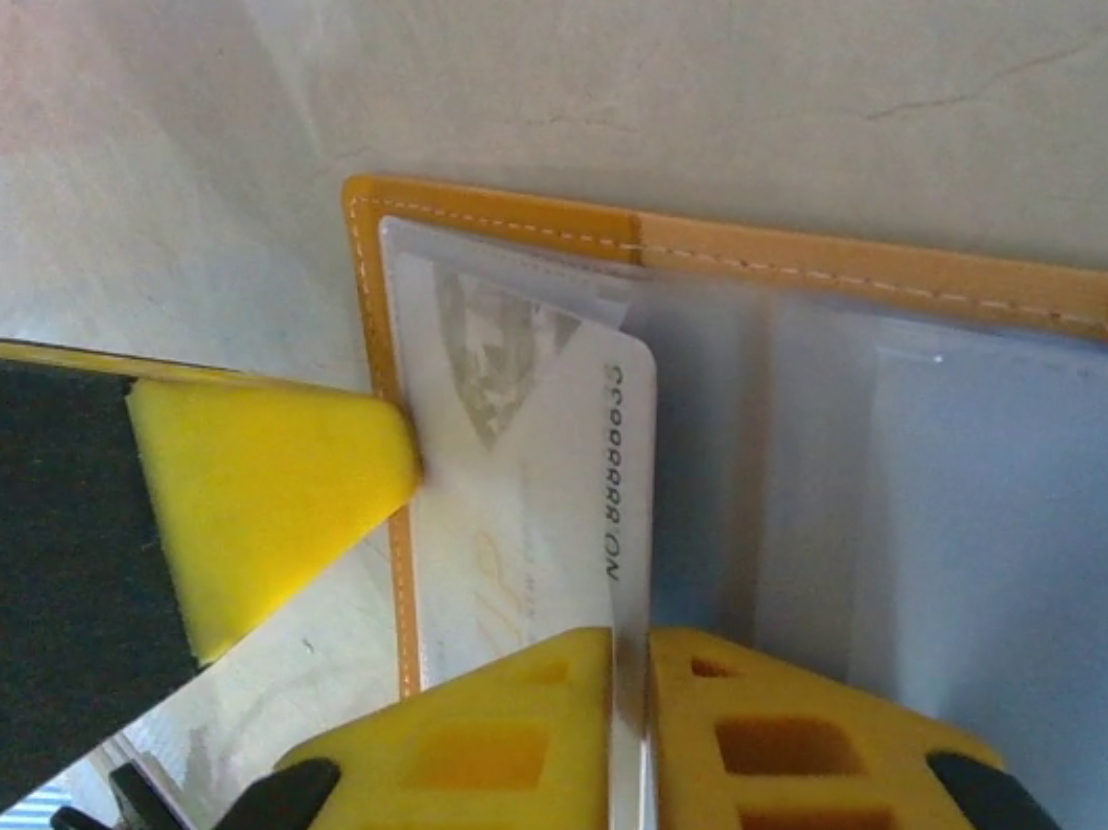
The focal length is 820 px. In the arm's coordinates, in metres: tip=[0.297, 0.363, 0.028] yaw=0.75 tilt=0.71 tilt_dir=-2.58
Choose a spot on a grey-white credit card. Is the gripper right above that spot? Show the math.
Grey-white credit card: pixel (532, 488)
Where the gripper would land: (689, 622)
Offset right in the picture: about -0.022 m
Offset up in the picture: about 0.013 m
Picture right, in the arm's axes = (cos(yaw), sin(yaw)) = (cos(0.75), sin(0.75)) = (0.732, 0.682)
Picture up, in the arm's axes = (-sin(yaw), cos(yaw)) = (-0.682, 0.732)
Move = offset right * picture right + offset up * picture up = -0.022 * (0.732, 0.682) + 0.013 * (-0.682, 0.732) = (-0.025, -0.005) m
New position = tip + move = (0.297, 0.363) + (-0.025, -0.005) = (0.272, 0.358) m
Length of the move = sqrt((-0.025)^2 + (-0.005)^2) = 0.025 m
Lined up (within 0.02 m)? 0.025 >= 0.02, so no
